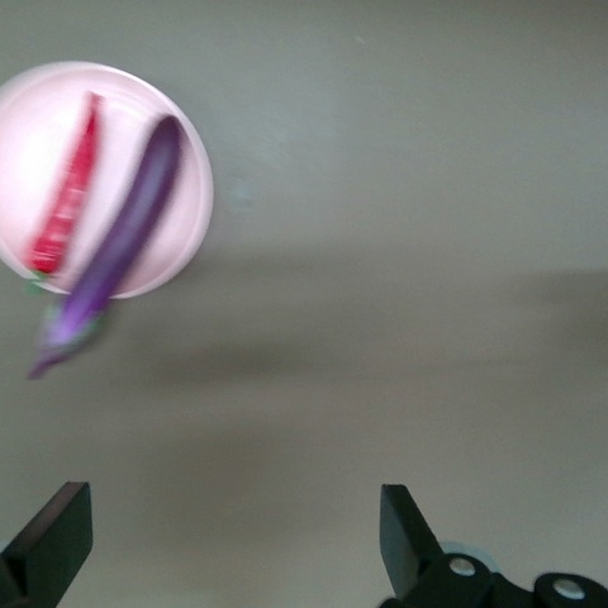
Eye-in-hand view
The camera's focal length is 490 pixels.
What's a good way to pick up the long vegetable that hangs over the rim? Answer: Grip it gently across its middle.
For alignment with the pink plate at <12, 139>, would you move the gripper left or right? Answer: left
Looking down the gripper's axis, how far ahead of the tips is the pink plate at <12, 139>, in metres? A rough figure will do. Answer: It's 0.27 meters.
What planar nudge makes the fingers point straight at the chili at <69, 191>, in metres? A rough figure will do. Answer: 0.16 meters to the left and 0.14 meters up, roughly.
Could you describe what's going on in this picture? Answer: A pale pink plate holding a red chili and a long purple eggplant sits at the upper left of a plain greyish surface. Two dark gripper jaws reach in from the bottom edge, and the rest of the surface is mostly empty. The picture is somewhat blurry, especially around the plate.
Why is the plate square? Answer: It isn't; the plate is round.
